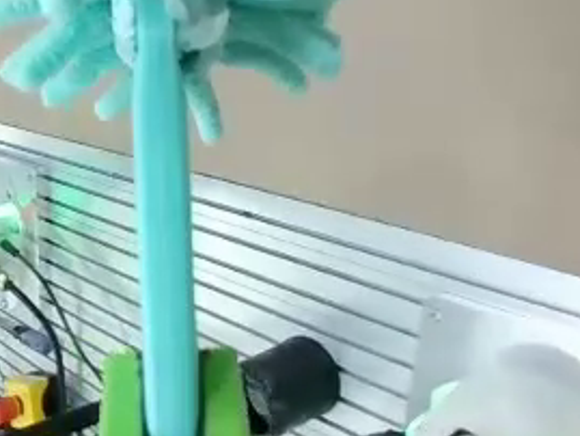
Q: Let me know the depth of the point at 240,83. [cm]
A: 54.2 centimetres
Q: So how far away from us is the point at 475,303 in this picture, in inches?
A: 23.8 inches
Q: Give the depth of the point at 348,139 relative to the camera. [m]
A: 0.492 metres
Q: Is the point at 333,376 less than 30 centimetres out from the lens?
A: no
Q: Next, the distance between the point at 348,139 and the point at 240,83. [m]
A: 0.098 metres
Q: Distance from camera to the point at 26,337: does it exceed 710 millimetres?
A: yes
